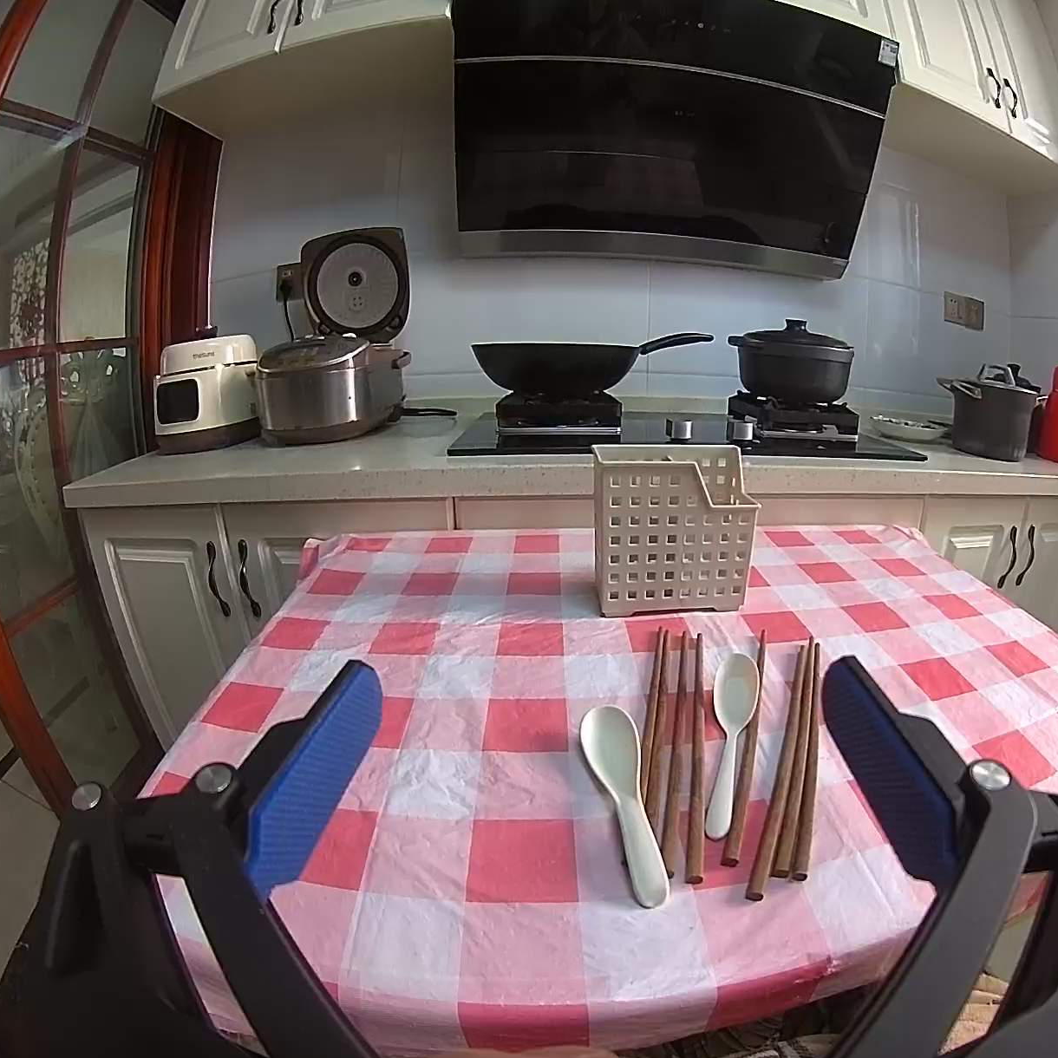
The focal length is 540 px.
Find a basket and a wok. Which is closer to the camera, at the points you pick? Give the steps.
Basket: at (674, 513), depth: about 46.7 cm
Wok: at (534, 368), depth: about 85.2 cm
Depths: 46.7 < 85.2
Closer to the camera: basket
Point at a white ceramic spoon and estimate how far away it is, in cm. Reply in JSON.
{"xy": [606, 729], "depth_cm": 32.9}
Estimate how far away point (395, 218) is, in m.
1.066
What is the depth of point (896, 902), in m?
0.188
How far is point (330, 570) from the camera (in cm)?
57.2
